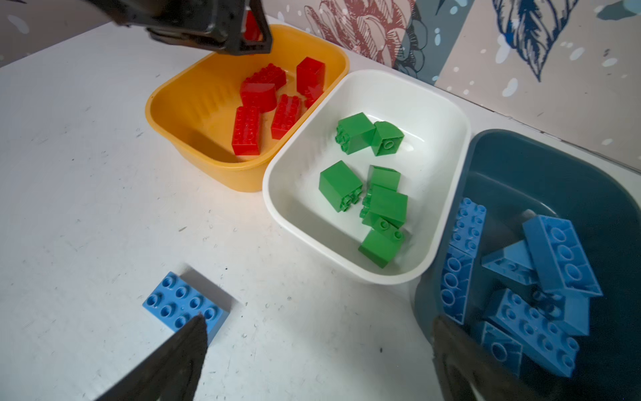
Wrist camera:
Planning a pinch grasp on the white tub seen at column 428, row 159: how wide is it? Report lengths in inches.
6.5 inches.
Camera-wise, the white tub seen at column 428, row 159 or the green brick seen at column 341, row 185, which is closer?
The green brick.
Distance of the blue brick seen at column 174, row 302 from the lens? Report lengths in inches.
7.7 inches.
